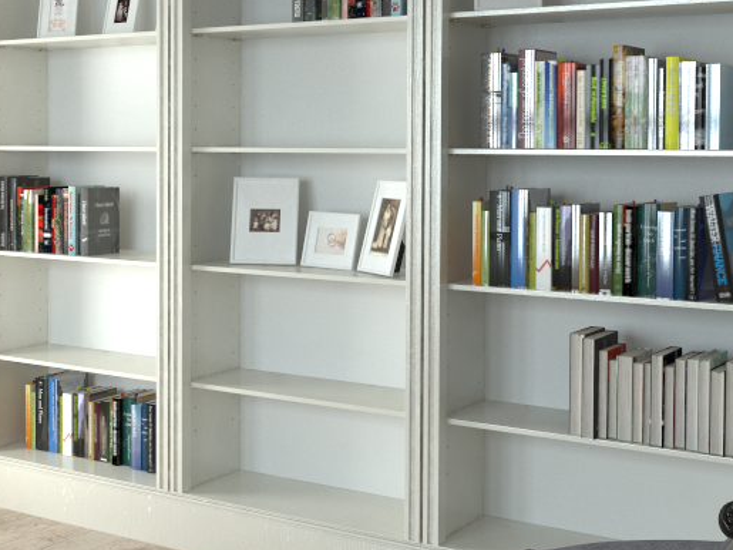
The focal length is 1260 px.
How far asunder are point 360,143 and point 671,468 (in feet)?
4.71

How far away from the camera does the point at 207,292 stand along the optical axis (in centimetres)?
448

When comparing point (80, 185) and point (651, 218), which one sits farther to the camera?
point (80, 185)

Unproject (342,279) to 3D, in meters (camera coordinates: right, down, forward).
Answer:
(-0.08, 0.02, 4.05)

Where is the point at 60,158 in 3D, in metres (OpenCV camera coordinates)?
(-1.25, -0.47, 5.05)

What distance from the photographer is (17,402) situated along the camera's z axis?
16.5 feet

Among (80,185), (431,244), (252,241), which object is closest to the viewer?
(431,244)

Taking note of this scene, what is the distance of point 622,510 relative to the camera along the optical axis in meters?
4.02

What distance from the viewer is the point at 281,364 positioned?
4.60 m

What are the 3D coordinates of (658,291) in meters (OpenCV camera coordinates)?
(0.80, 0.04, 3.59)

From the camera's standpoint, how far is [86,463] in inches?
187

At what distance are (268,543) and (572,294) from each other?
4.39 feet

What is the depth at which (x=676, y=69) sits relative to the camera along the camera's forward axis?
3519mm

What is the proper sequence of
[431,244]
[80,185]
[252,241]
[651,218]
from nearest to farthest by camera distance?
[651,218]
[431,244]
[252,241]
[80,185]

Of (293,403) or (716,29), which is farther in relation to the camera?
(293,403)

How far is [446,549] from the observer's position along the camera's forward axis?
153 inches

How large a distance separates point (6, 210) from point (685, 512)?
267 cm

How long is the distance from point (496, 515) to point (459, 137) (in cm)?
124

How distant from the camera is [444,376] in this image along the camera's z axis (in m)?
3.89

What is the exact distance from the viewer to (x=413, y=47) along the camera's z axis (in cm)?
381

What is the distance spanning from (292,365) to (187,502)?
61cm

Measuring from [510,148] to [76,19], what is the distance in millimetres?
1906

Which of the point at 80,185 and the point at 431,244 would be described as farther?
the point at 80,185
